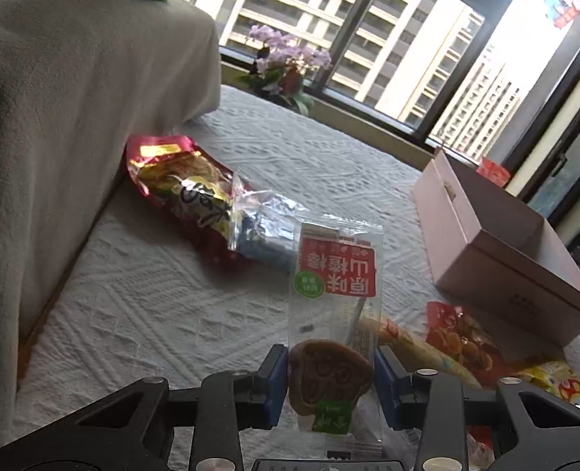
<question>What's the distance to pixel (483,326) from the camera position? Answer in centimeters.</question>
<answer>29.8 cm.</answer>
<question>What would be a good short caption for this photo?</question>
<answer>Packaged snacks on a table by a window</answer>
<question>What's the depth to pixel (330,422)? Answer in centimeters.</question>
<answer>12.4 cm.</answer>
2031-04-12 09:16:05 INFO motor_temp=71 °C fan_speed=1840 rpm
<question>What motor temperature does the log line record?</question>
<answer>71 °C</answer>
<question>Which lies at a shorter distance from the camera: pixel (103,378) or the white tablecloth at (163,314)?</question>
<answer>Pixel (103,378).</answer>
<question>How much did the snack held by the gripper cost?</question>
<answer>The photo can't show that.</answer>
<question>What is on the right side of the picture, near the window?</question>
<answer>It is an open, pinkish cardboard box.</answer>
